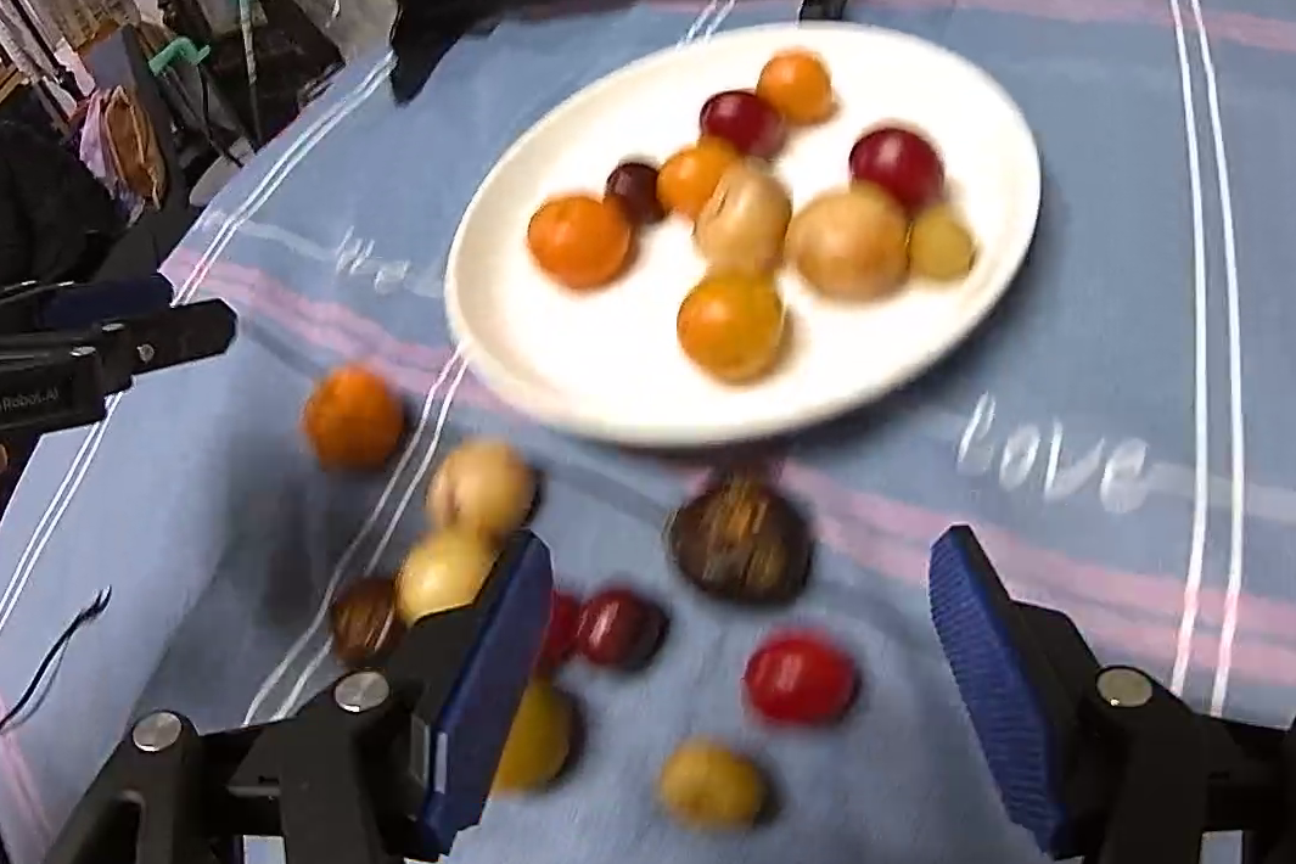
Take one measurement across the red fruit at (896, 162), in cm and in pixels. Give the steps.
Real size ≈ 4.0 cm
Edge pixels: (858, 139), (943, 191)
Size in the image = √((943 − 858)² + (191 − 139)²) = 100 px
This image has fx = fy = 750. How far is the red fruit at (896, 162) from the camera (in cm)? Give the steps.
Depth = focal length × real size ÷ size in the image = 750 × 4.0 ÷ 100 = 30.0 cm
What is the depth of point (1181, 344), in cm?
23.5
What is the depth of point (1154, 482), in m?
0.210
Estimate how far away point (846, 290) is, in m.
0.271
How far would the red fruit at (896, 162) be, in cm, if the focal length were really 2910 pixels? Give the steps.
Depth = focal length × real size ÷ size in the image = 2910 × 4.0 ÷ 100 = 116.4 cm
